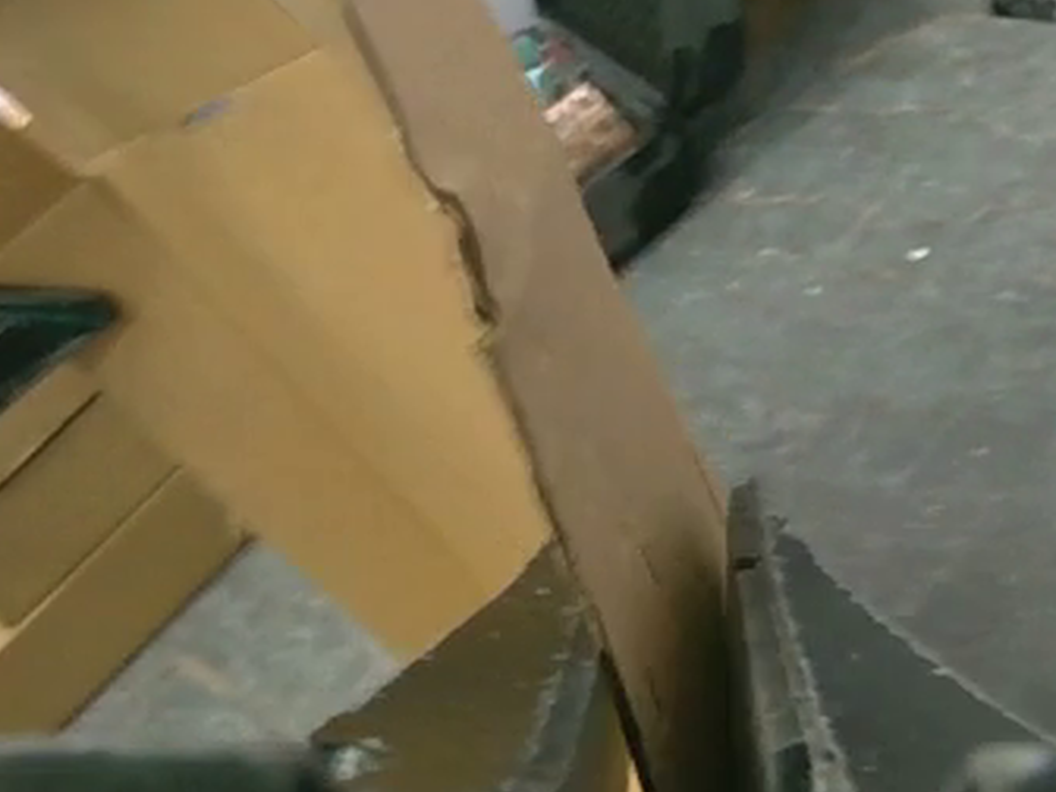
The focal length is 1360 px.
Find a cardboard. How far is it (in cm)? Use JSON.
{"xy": [95, 473], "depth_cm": 77.0}
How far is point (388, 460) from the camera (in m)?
0.549
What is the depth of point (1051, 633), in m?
0.427
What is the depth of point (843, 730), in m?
0.079
